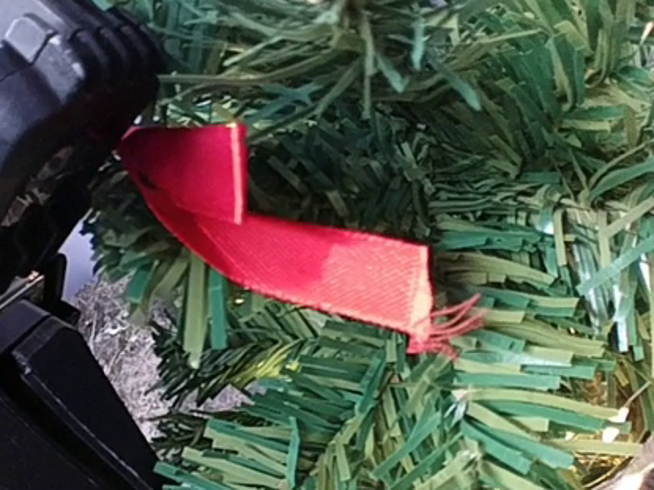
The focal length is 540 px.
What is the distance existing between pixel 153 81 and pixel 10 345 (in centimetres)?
7.0

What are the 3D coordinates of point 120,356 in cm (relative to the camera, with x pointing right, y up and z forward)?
(-17.8, -9.6, 43.6)

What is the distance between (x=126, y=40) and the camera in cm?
6.5

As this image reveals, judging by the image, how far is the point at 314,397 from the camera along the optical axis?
110 millimetres

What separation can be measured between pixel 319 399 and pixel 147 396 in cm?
31.4

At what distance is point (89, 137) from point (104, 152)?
12 mm

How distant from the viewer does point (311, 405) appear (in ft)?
0.356

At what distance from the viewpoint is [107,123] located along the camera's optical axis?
7.3 cm

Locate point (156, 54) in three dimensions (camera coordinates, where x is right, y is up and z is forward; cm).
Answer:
(-2.4, 2.8, 7.3)

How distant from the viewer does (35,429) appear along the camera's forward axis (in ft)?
0.306

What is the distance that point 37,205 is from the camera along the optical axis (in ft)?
0.249

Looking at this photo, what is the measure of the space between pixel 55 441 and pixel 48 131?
0.071 m

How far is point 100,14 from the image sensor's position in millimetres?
63

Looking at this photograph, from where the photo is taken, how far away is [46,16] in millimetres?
53
